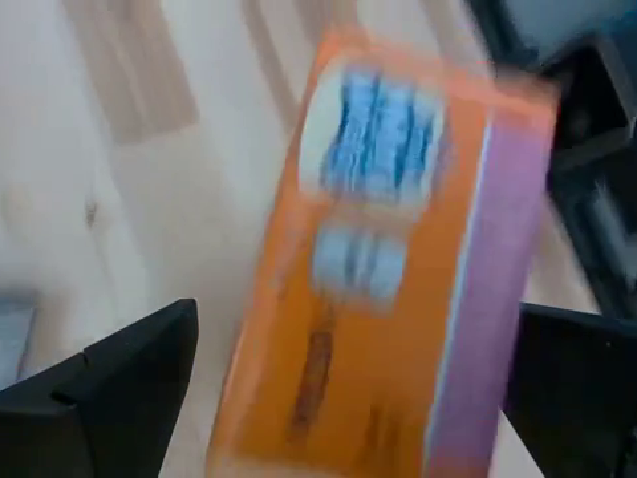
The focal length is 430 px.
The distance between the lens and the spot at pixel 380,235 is 65 mm.
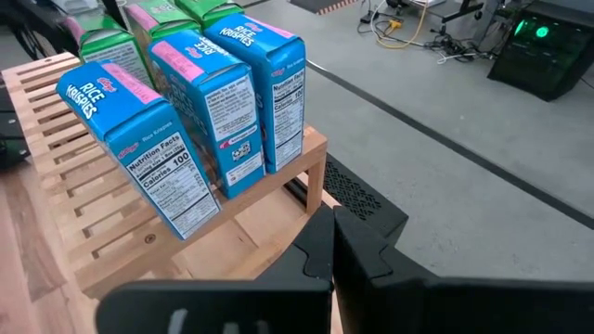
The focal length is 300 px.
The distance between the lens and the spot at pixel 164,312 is 34 mm.
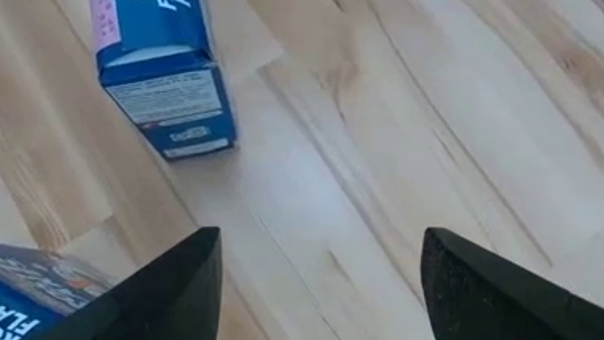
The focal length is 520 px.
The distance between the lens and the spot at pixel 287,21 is 309 mm.
